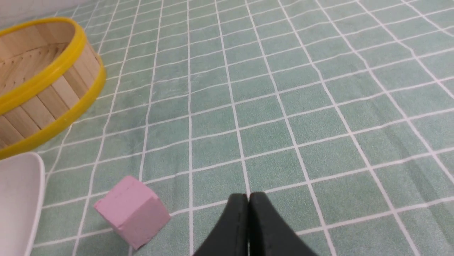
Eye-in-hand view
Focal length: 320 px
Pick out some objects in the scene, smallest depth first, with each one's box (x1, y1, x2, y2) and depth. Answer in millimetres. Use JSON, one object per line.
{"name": "pink cube", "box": [94, 176, 171, 250], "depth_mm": 233}
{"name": "white plate", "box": [0, 153, 45, 256], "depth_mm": 320}
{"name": "wooden basket", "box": [0, 17, 106, 159], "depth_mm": 362}

